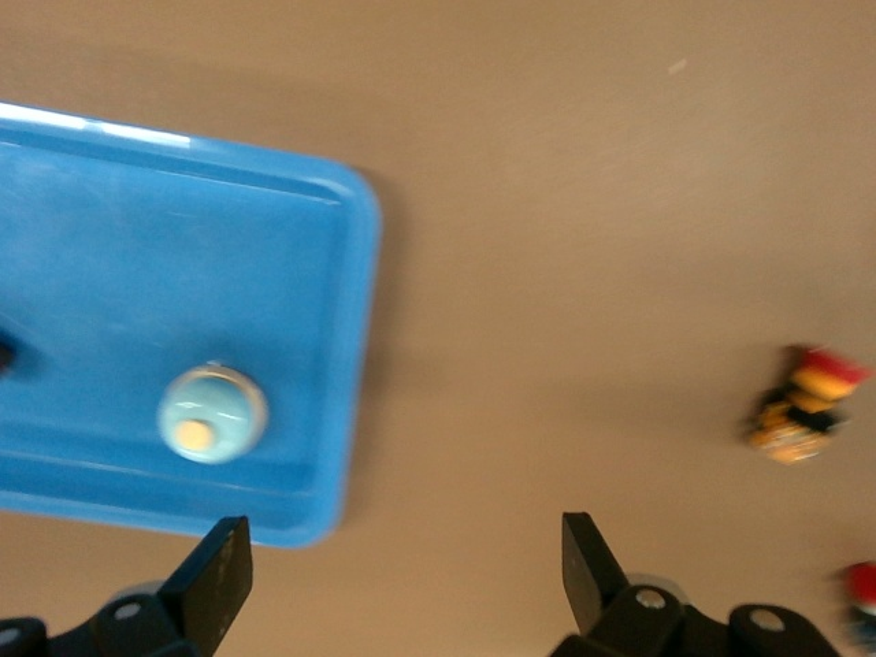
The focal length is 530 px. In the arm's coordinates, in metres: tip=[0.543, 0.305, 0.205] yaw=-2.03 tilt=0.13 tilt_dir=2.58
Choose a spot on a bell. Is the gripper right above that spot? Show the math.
Bell: at (211, 415)
Where the gripper would land: (425, 344)
Gap right in the picture ≈ -0.132 m
Gap up in the picture ≈ -0.032 m
Picture right, in the arm's axes = (cos(yaw), sin(yaw)) = (cos(-2.03), sin(-2.03)) = (-0.443, -0.896)
Picture up, in the arm's axes = (-sin(yaw), cos(yaw)) = (0.896, -0.443)
Move = gap right × picture right + gap up × picture up = -0.132 × (-0.443, -0.896) + (-0.032) × (0.896, -0.443) = (0.030, 0.132) m
Target = tip + move = (0.543, 0.305) + (0.030, 0.132) = (0.573, 0.437) m
Distance to move = √(0.030² + 0.132²) = 0.135 m
Lined up (within 0.02 m)? 0.135 ≥ 0.02, so no
